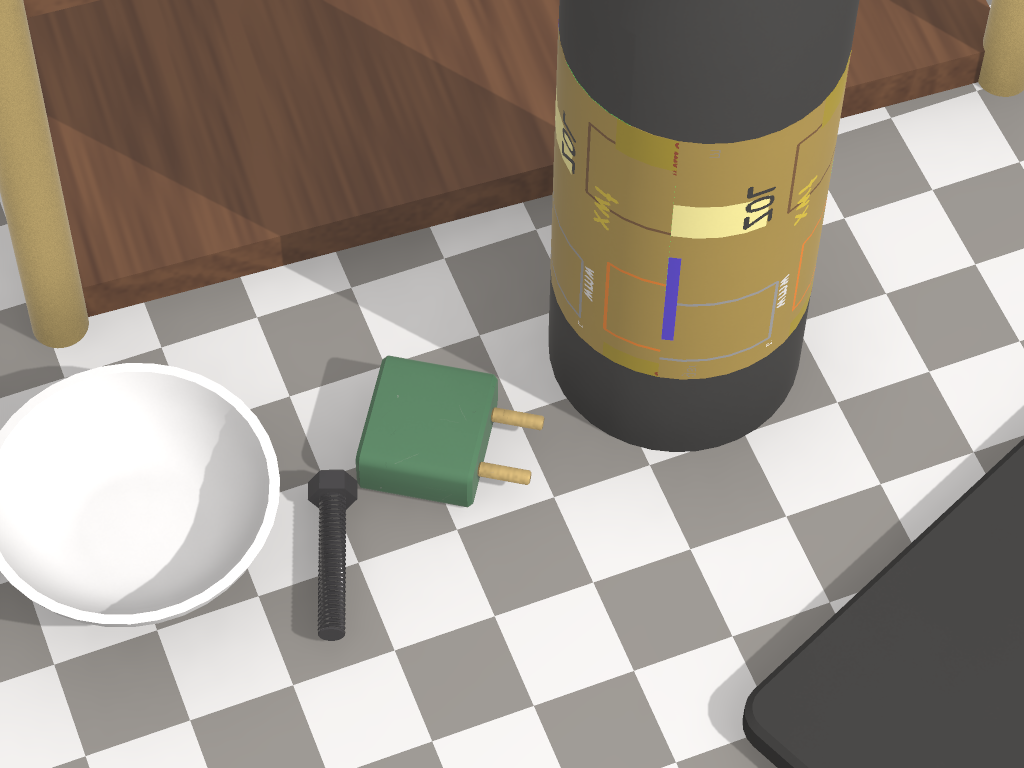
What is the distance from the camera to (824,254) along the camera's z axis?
0.906m

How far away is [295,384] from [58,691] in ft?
0.393

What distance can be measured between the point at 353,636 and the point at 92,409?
103 mm

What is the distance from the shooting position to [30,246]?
841 mm

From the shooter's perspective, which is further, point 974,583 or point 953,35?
point 953,35

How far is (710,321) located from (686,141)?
0.269 feet

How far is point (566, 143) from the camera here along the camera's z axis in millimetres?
781

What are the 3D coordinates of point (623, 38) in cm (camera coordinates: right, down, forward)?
(2.7, -8.4, 71.8)

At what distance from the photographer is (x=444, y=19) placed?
935mm

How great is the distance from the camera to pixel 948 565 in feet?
2.737

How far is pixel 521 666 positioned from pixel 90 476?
13.9 centimetres

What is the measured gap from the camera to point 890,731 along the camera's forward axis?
2.645 ft

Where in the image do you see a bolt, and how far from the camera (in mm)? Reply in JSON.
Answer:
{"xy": [332, 546], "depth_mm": 839}

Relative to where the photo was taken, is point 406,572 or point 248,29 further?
point 248,29

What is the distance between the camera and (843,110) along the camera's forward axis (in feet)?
3.056

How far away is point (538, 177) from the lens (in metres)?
0.908

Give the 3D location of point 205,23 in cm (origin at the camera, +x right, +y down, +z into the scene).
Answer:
(-9.7, -11.4, 93.3)
